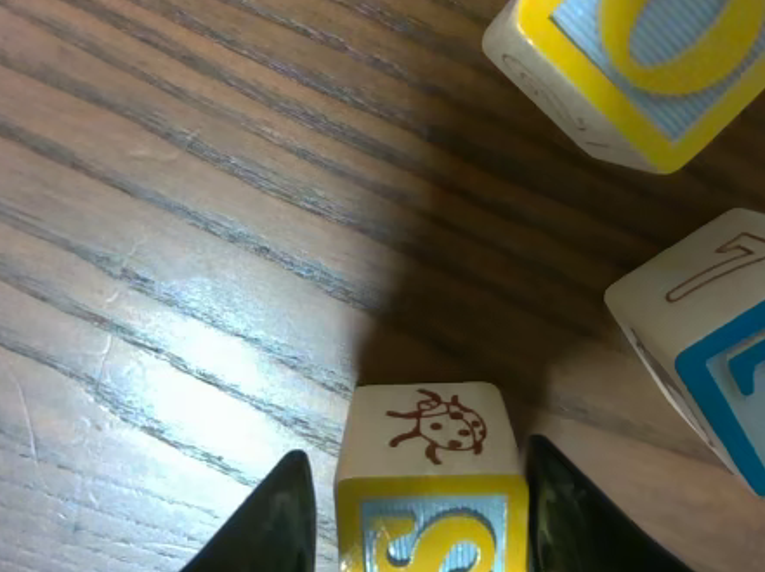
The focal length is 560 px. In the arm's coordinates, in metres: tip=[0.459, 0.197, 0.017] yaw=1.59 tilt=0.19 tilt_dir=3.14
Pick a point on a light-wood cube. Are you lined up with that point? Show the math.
Light-wood cube: pixel (429, 481)
Where the gripper would land: (400, 491)
Error right in the image ≈ 0.004 m
Error up in the image ≈ 0.008 m
Image right, in the arm's axes = (cos(yaw), sin(yaw)) = (cos(1.59), sin(1.59)) = (-0.019, 1.000)
Image up, in the arm's axes = (-sin(yaw), cos(yaw)) = (-1.000, -0.019)
Move = error right * image right + error up * image up = 0.004 * (-0.019, 1.000) + 0.008 * (-1.000, -0.019) = (-0.008, 0.004) m
New position = tip + move = (0.459, 0.197) + (-0.008, 0.004) = (0.451, 0.201) m
Distance to move = sqrt((-0.008)^2 + 0.004^2) = 0.009 m
Lined up (within 0.02 m)? 0.009 < 0.02, so yes
